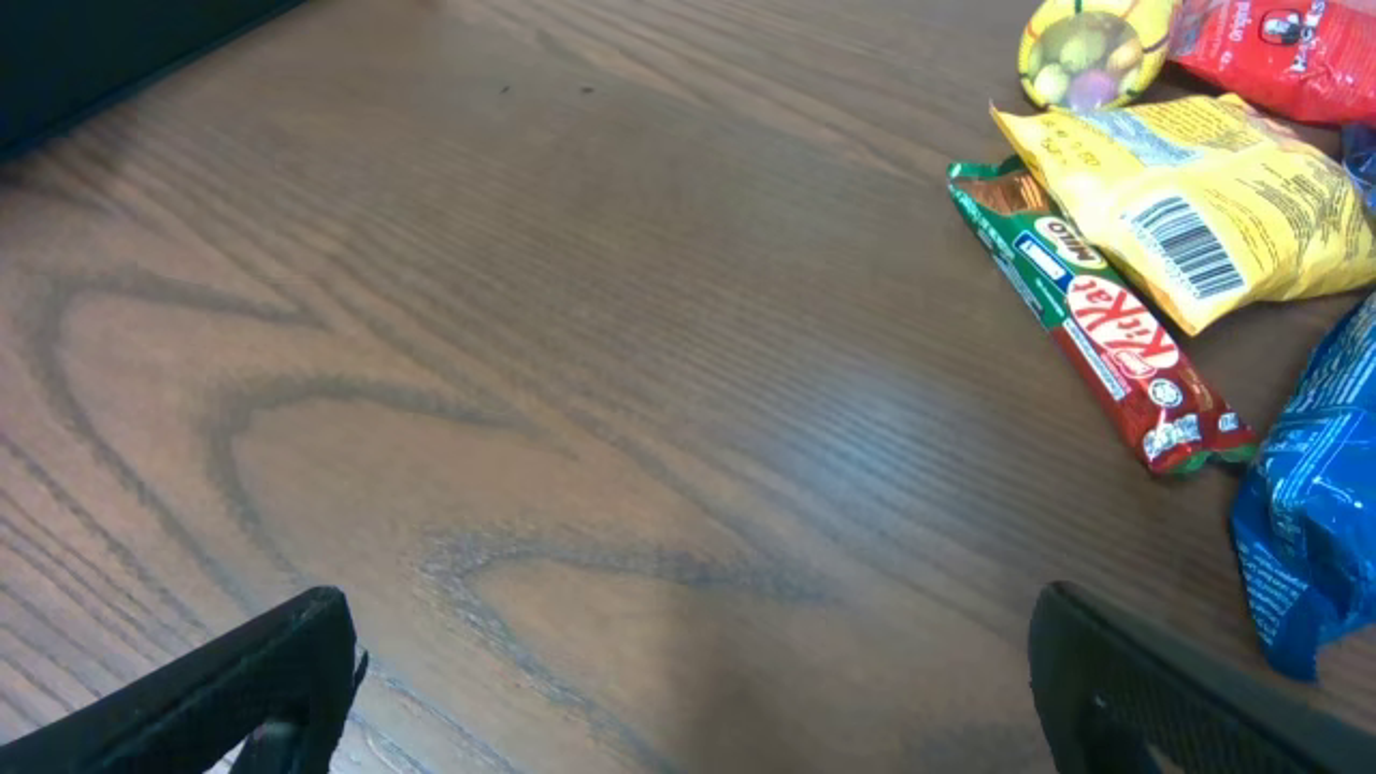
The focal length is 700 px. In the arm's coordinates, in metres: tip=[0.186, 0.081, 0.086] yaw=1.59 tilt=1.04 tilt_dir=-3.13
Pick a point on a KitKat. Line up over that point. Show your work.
KitKat: pixel (1097, 312)
Where the gripper would land: (680, 744)
Error right in the picture ≈ 0.135 m
Error up in the picture ≈ 0.122 m
Picture right, in the arm's axes = (cos(yaw), sin(yaw)) = (cos(1.59), sin(1.59)) = (-0.019, 1.000)
Picture up, in the arm's axes = (-sin(yaw), cos(yaw)) = (-1.000, -0.019)
Move = error right · picture right + error up · picture up = 0.135 · (-0.019, 1.000) + 0.122 · (-1.000, -0.019) = (-0.125, 0.133) m
New position = tip + move = (0.186, 0.081) + (-0.125, 0.133) = (0.061, 0.214) m
Length of the move = √((-0.125)² + 0.133²) = 0.183 m
Lined up before the move (within 0.02 m)? 0.183 ≥ 0.02, so no
